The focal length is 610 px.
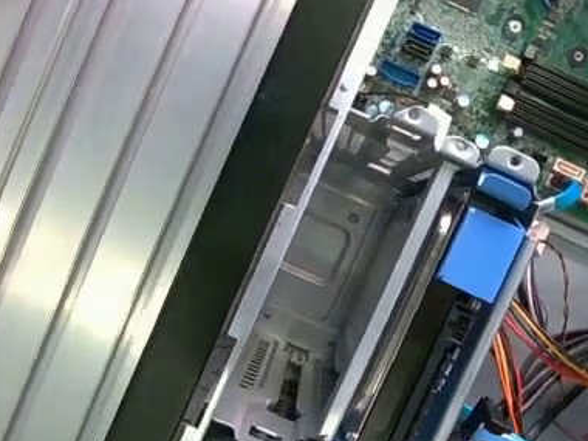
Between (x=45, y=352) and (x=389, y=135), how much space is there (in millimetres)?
257

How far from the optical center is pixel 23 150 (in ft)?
1.21

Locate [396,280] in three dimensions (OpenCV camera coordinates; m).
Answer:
(0.035, 0.020, 0.204)

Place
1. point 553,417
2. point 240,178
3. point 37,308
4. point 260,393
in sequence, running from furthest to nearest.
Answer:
point 37,308 → point 553,417 → point 260,393 → point 240,178

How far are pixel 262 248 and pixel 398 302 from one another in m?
0.05

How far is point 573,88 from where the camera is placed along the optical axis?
0.33 meters

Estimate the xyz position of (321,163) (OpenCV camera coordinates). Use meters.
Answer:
(0.009, -0.017, 0.189)

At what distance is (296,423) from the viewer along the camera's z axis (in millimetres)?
237

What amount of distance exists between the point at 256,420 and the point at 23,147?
0.761 feet

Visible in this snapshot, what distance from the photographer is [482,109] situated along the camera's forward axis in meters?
0.34

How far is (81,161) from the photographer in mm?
367

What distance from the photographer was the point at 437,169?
0.20 metres

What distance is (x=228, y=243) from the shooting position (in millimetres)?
185

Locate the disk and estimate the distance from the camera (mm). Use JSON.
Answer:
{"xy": [443, 330], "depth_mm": 203}

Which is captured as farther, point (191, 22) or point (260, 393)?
point (191, 22)

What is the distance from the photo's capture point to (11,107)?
0.37 metres

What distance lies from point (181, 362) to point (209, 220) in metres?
0.04

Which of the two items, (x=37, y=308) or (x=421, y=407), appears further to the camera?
(x=37, y=308)
